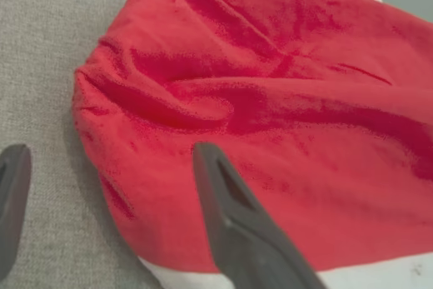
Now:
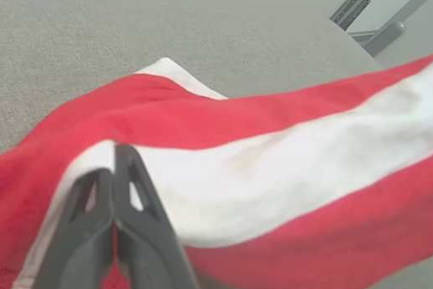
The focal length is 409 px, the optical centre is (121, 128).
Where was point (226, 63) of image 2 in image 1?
hidden
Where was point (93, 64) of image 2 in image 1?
out of view
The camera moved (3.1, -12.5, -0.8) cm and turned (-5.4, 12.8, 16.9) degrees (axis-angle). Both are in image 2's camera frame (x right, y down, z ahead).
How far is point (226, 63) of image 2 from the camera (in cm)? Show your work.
Match in image 1: hidden, so can't triangulate
Estimated depth ≈ 43.7 cm
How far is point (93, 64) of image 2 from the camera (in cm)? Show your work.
Match in image 1: out of view, so can't triangulate
Estimated depth ≈ 34.6 cm
